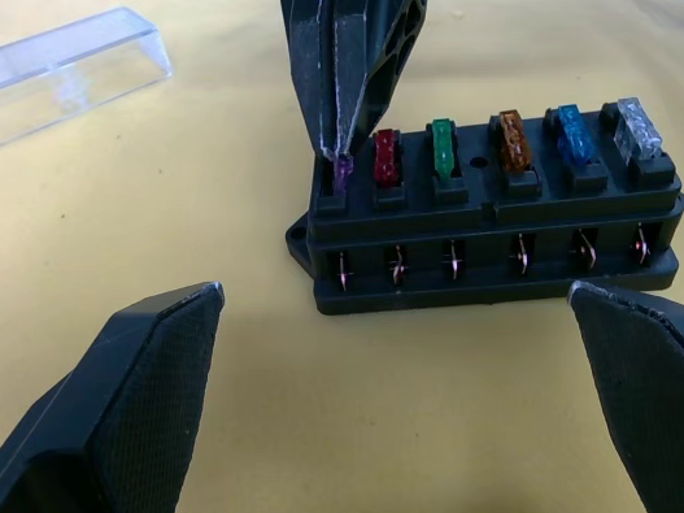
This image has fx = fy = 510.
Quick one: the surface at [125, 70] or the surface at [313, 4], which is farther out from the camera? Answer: surface at [125, 70]
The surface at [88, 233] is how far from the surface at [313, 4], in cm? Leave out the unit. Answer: 10.5
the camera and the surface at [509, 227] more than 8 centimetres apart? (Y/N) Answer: Y
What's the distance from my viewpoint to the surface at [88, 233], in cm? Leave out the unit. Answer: 16.9
